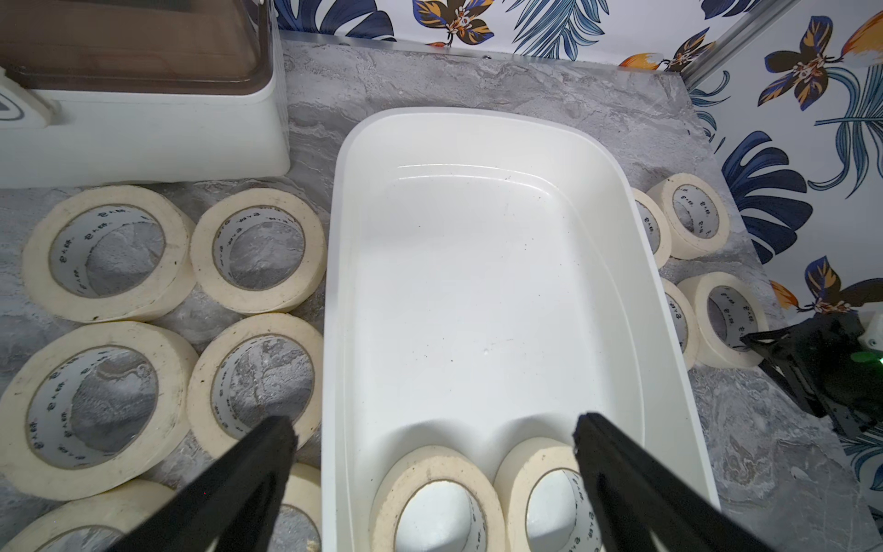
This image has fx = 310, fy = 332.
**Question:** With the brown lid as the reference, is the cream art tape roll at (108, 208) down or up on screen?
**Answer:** down

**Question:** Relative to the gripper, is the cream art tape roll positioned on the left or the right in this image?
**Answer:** left

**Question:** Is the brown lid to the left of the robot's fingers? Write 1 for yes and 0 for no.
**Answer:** 1

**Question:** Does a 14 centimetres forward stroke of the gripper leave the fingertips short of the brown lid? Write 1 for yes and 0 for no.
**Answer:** 1

